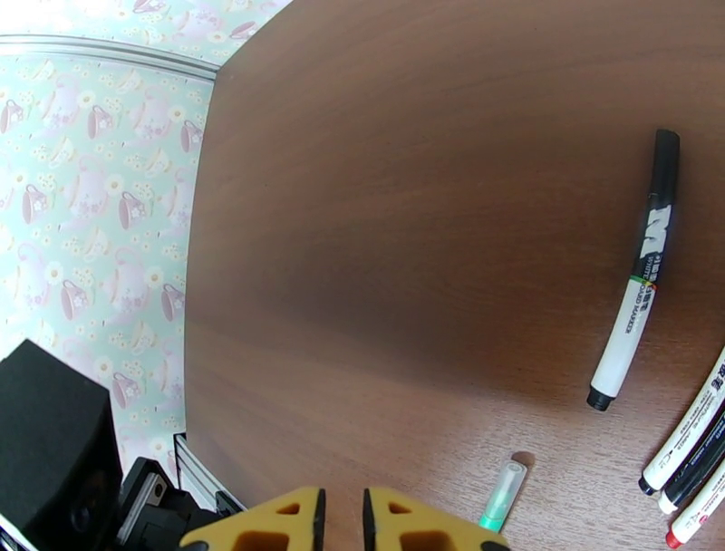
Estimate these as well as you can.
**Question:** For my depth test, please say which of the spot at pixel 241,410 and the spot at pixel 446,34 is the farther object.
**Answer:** The spot at pixel 241,410

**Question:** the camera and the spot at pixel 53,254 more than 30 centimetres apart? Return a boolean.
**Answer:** True

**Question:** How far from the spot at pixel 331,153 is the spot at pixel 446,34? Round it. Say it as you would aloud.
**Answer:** Fifteen centimetres

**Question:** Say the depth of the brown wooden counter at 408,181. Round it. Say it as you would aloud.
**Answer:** Twenty-six centimetres

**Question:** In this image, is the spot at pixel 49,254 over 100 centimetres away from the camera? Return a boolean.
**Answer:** False

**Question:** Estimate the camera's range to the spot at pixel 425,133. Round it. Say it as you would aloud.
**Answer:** Twenty-five centimetres

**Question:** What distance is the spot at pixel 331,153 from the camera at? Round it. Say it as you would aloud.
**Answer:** Thirty-two centimetres

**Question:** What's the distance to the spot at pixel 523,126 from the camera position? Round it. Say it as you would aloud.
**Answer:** Nineteen centimetres

